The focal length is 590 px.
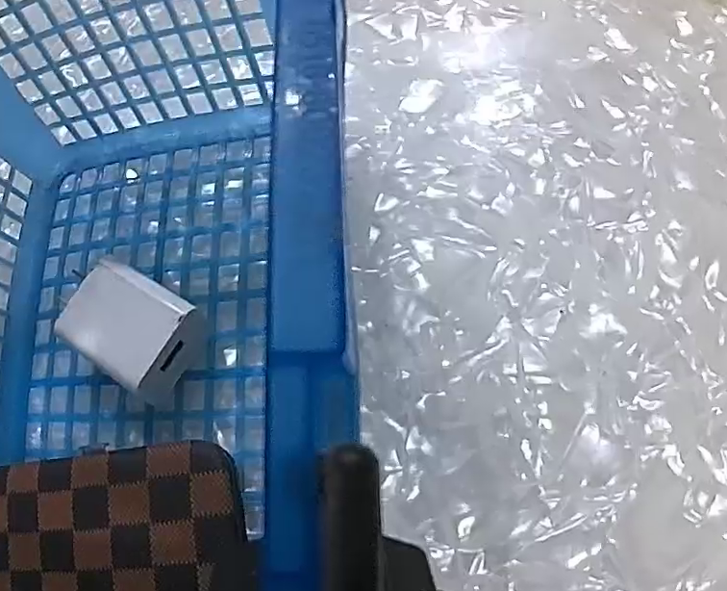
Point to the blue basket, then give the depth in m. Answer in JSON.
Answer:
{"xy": [308, 93], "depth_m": 0.085}

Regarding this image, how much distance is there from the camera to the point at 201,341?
8.50 inches

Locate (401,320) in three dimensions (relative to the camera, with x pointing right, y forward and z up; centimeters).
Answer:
(1.4, 22.3, -0.9)

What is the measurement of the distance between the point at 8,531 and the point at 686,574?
0.852 ft

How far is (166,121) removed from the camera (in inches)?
10.04

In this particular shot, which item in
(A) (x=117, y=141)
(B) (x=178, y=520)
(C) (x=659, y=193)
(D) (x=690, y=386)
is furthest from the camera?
(A) (x=117, y=141)

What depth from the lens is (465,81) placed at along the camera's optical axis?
259 mm

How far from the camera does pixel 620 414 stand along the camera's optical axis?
0.20m

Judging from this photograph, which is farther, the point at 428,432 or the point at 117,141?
the point at 117,141

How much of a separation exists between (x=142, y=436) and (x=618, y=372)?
184mm

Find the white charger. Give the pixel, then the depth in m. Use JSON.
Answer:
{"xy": [130, 331], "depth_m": 0.196}

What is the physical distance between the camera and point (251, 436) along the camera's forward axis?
20.7 centimetres

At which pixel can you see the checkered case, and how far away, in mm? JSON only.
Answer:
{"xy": [115, 526], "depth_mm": 181}

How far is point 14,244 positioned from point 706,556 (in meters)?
0.32

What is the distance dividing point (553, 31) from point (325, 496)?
0.898 ft

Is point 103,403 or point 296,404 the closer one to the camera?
point 296,404

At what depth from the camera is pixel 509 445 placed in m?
0.20

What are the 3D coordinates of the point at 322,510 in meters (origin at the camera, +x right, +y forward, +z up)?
(-0.005, 0.065, -0.025)

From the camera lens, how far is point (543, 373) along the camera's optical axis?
0.690 feet

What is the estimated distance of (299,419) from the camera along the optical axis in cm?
7.2
